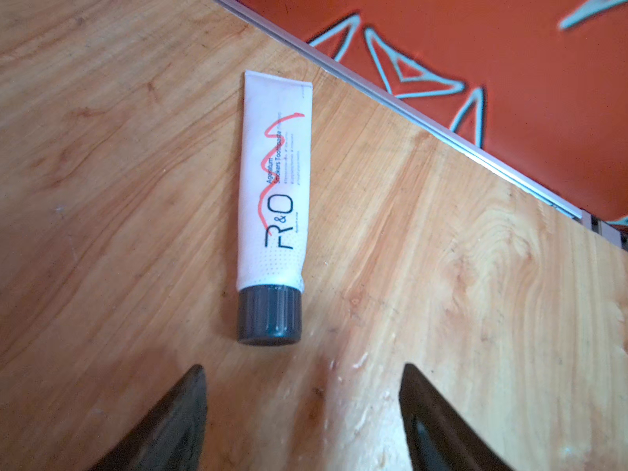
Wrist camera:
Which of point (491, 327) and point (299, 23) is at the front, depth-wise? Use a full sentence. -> Between point (491, 327) and point (299, 23), the lens is nearest to point (491, 327).
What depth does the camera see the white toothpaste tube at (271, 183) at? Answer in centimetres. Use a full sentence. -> Seen from the camera, the white toothpaste tube at (271, 183) lies at a depth of 13.9 cm.
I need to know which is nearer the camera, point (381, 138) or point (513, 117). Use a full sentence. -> Looking at point (381, 138) and point (513, 117), the camera sits closer to point (381, 138).
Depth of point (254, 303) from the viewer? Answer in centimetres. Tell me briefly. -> The image puts point (254, 303) at a depth of 11.1 cm.
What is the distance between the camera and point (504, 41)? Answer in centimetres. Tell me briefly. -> In camera coordinates, point (504, 41) has a depth of 22.7 cm.
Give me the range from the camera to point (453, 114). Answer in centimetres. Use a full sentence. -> Seen from the camera, point (453, 114) lies at a depth of 28.6 cm.
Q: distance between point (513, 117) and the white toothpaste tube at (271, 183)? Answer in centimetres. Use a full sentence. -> The distance separating point (513, 117) and the white toothpaste tube at (271, 183) is roughly 26.2 cm.
